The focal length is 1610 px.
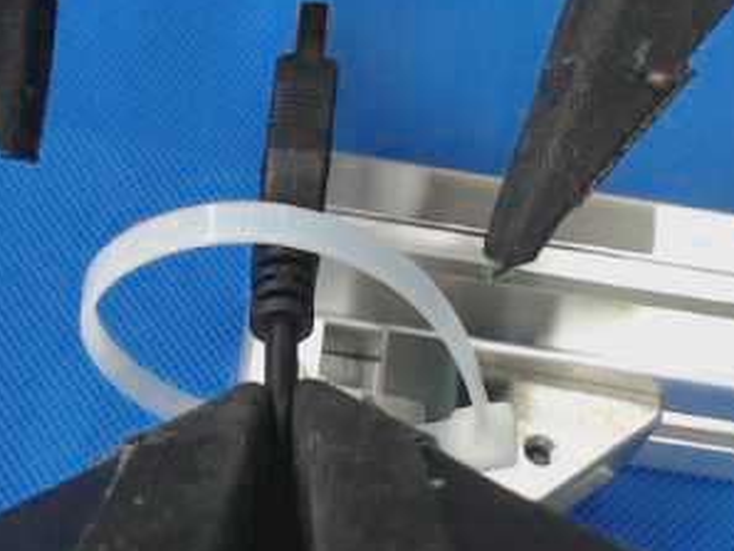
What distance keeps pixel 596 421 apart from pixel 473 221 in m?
0.03

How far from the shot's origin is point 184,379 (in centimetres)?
24.0

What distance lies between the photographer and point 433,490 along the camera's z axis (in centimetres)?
11.4

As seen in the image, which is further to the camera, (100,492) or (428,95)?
(428,95)

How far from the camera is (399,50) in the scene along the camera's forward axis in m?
0.28

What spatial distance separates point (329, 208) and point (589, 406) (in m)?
0.04

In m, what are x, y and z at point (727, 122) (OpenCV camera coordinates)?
(0.062, -0.026, 0.281)

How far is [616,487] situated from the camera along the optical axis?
239mm

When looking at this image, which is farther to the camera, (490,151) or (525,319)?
(490,151)

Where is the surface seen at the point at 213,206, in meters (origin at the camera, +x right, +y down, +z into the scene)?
(-0.015, -0.007, 0.154)

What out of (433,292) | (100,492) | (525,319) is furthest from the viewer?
(525,319)

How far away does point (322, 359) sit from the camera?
215mm

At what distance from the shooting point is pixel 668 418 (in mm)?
228

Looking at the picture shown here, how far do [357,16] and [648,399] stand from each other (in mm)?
97

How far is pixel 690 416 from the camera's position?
0.23 meters

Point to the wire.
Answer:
(275,364)

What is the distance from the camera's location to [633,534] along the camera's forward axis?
236mm

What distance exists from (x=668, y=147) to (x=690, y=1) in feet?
0.47
